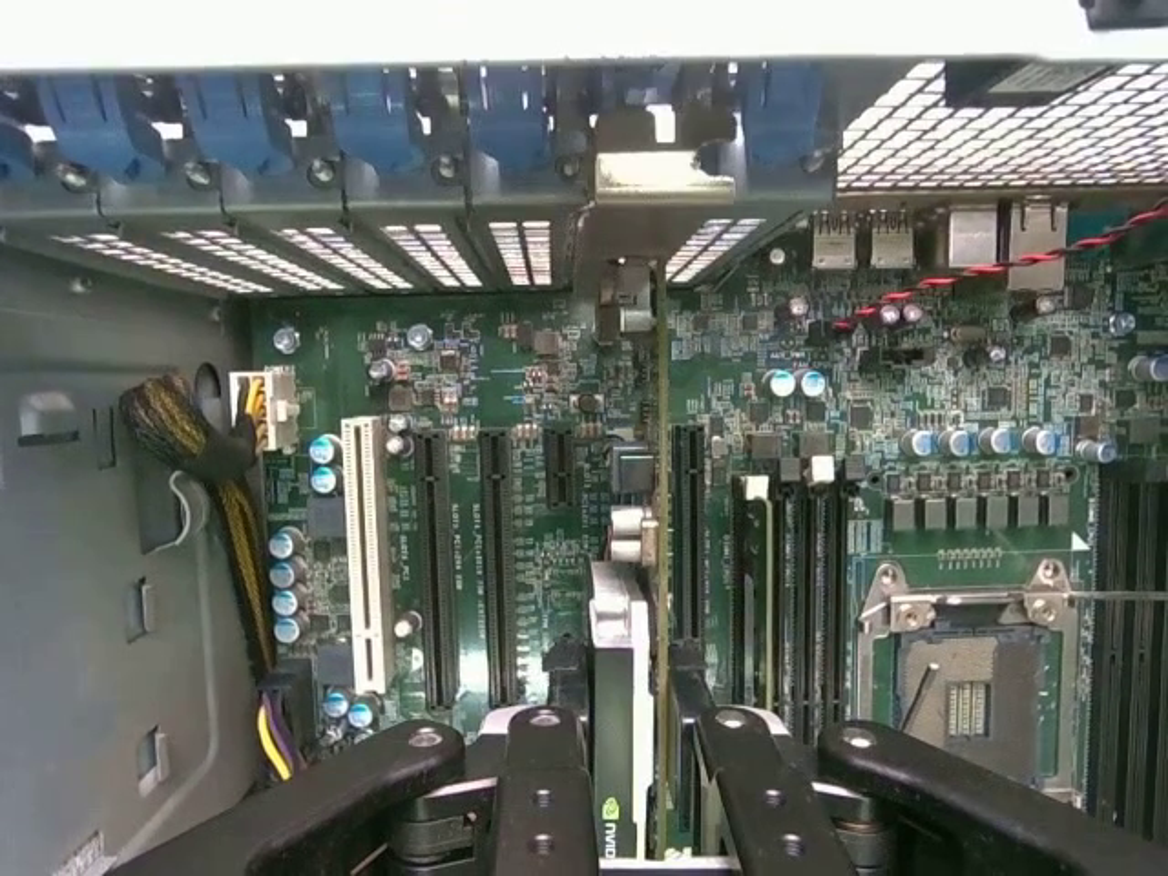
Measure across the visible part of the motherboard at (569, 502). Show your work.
True span ~ 27.6 cm
Edge pixels: (267, 491), (1097, 523)
Span in pixels = sqrt((1097 - 267)**2 + (523 - 491)**2) = 831 px
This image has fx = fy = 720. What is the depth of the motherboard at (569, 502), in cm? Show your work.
Depth = focal length * true span / span in pixels = 720 * 27.6 / 831 = 23.9 cm
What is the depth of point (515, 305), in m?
0.228
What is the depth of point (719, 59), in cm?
7.9
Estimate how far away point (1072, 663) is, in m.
0.243
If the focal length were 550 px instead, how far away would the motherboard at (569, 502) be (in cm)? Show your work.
Depth = focal length * true span / span in pixels = 550 * 27.6 / 831 = 18.3 cm
